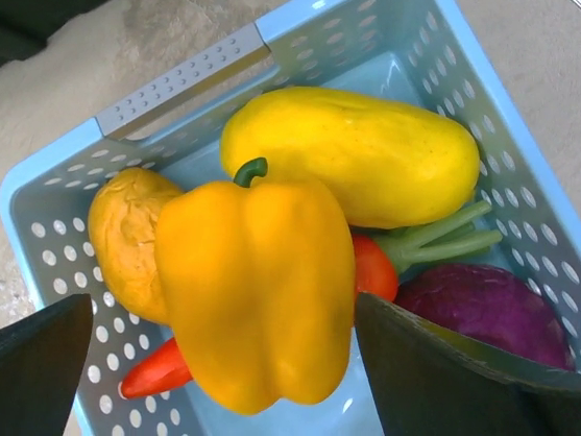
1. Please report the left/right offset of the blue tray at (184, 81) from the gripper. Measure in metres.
Left by 0.014 m.
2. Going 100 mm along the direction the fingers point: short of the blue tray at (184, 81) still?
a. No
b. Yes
a.
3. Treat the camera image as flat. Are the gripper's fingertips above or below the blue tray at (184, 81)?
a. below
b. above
a.
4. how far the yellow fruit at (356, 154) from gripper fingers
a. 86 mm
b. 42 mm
a.
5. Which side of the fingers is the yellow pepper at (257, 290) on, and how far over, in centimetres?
Right by 1.2 cm.
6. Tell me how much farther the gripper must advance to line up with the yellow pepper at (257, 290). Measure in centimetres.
0.5 cm.
